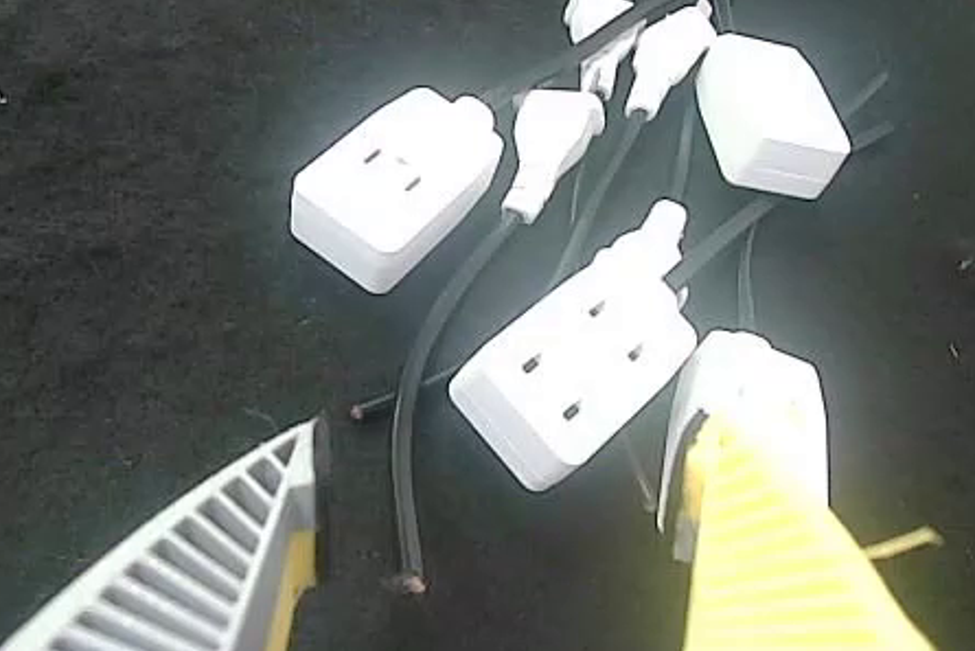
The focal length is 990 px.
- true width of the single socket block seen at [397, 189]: 3 cm
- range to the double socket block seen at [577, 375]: 20 cm
